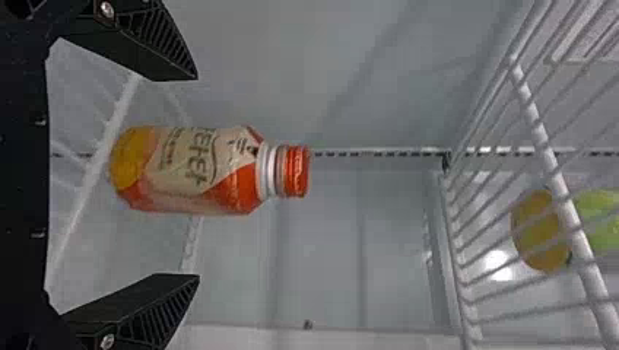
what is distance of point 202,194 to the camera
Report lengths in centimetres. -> About 20.1 cm.
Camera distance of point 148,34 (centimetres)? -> Roughly 14.0 cm.
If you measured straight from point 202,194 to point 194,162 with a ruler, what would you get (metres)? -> It's about 0.021 m.
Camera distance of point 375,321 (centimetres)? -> 32.3 cm or so.
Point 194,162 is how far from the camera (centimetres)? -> Its depth is about 20.0 cm.
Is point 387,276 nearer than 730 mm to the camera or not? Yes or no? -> Yes
